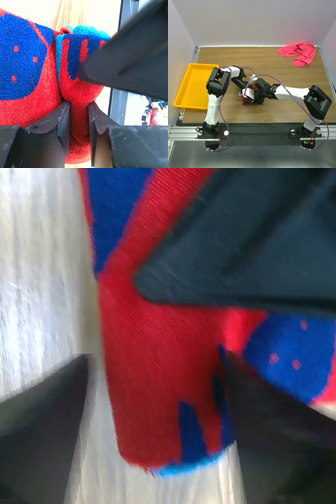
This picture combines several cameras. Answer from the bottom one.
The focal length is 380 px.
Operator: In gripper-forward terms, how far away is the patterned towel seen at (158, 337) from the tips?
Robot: 0.3 inches
